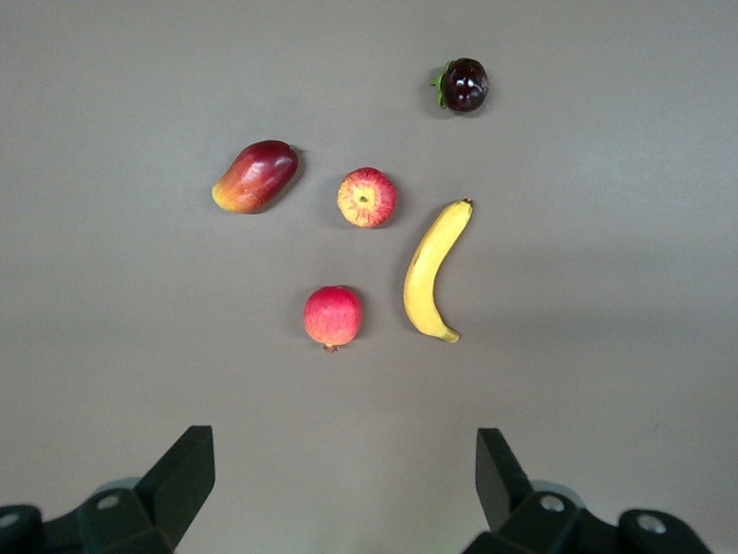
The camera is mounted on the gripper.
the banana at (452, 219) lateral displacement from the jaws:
11.1cm to the right.
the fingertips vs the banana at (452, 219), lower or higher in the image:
Lower.
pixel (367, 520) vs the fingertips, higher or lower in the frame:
Lower.
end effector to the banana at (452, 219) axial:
41.3cm.
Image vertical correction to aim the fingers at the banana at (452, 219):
Up.
